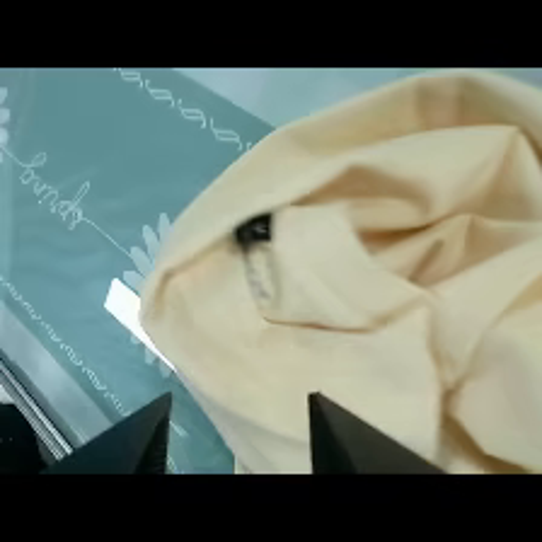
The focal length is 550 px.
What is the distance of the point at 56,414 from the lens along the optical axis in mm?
545

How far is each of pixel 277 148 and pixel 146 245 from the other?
0.148 m

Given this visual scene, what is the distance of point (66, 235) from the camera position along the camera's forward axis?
50.1 cm

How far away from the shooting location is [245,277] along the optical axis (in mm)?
340

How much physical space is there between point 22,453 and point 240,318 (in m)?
0.367

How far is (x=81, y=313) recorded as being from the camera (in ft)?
1.642

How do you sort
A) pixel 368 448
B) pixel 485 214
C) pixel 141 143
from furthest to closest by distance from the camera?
pixel 141 143 → pixel 485 214 → pixel 368 448

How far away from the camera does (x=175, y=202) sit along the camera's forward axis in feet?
1.336

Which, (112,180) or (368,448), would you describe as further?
(112,180)

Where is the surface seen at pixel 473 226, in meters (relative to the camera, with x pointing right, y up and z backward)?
(0.123, 0.039, -0.287)

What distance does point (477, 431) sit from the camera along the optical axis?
287 millimetres

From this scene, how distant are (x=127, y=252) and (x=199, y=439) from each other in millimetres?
159

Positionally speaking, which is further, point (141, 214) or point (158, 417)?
point (141, 214)

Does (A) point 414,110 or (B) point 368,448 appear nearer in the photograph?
(B) point 368,448

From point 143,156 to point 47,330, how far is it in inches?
8.41

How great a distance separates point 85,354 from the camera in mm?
502

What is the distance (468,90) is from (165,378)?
0.287 metres

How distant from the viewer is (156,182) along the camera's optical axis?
41.8 cm

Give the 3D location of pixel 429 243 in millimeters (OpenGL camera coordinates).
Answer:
(103, 31, -295)

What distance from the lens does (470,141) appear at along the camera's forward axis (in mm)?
273

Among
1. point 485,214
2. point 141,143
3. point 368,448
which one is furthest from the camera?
point 141,143

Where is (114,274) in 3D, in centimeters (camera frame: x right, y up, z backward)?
(-10.0, 2.2, -46.2)
